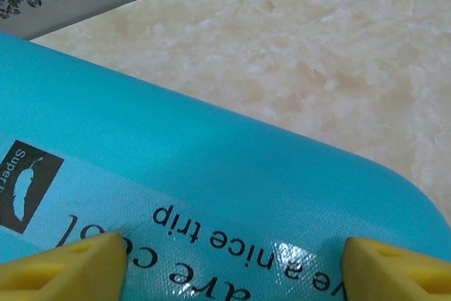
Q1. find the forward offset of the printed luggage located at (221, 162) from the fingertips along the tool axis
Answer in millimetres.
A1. about 24 mm

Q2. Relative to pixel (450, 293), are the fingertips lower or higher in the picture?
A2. higher

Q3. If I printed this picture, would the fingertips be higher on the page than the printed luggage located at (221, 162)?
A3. no

